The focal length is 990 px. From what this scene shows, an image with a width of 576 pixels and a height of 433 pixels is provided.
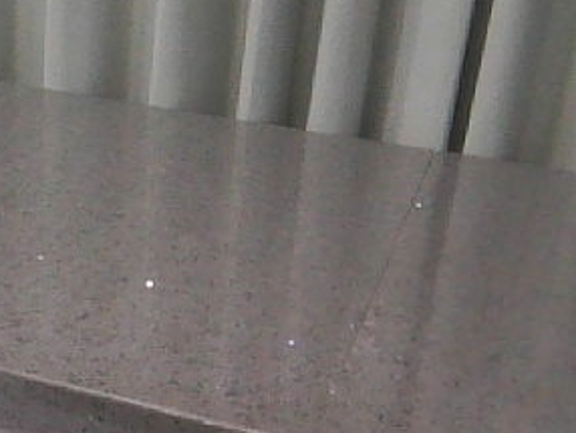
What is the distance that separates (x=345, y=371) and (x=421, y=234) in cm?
26.7

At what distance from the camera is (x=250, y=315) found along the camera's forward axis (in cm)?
65.7

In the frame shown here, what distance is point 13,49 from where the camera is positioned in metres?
1.237

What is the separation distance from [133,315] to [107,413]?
105 millimetres

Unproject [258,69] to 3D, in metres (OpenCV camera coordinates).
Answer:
(-0.034, -0.165, 1.134)

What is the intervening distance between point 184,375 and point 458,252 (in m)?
0.322

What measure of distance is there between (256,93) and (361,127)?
124 mm

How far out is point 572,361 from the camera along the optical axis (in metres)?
0.654

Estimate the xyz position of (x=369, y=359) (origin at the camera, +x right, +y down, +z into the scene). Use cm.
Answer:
(5.0, 8.8, 62.0)

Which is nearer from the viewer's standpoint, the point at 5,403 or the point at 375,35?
the point at 5,403

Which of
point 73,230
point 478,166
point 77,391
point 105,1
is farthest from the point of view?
point 105,1

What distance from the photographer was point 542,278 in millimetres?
784

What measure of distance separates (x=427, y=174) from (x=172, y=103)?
32.2 centimetres

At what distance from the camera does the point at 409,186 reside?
971 millimetres

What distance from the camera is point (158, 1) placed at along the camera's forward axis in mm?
1125

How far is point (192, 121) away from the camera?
110.9cm

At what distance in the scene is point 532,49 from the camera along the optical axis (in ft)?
3.526

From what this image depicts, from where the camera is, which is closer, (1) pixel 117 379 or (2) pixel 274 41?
(1) pixel 117 379

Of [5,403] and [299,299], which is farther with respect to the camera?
[299,299]

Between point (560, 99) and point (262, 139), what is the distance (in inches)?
12.23

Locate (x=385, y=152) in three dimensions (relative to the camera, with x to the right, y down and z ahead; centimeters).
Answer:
(10.2, -6.7, 108.0)

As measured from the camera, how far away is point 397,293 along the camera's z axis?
0.724 meters

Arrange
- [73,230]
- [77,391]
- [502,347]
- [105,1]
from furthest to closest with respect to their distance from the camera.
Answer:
[105,1] → [73,230] → [502,347] → [77,391]
